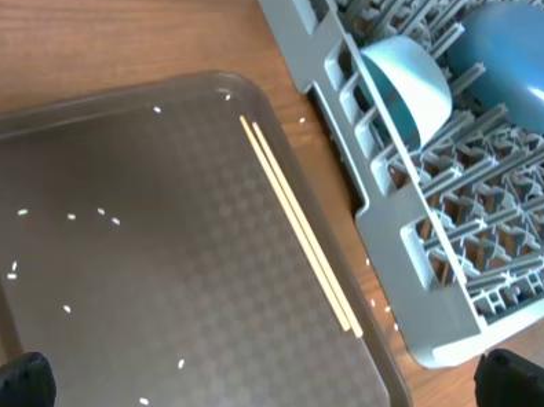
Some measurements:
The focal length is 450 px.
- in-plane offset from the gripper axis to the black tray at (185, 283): Left 0.072 metres, down 0.155 metres.
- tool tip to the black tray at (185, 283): 0.309 metres.
